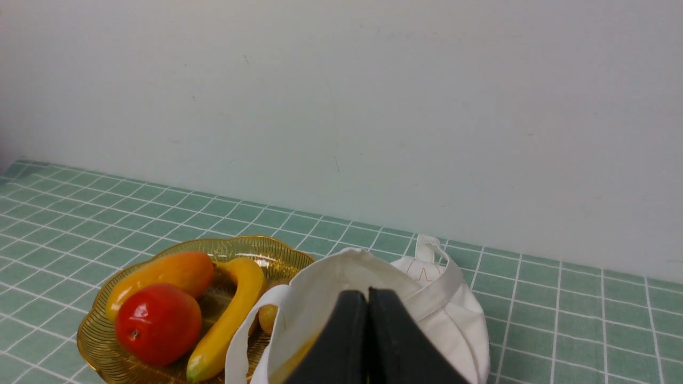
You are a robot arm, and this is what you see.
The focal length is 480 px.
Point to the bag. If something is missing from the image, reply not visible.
341,277
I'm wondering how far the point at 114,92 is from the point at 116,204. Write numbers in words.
One hundred fifty-one millimetres.
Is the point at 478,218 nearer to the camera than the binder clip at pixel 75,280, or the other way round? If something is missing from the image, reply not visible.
not visible
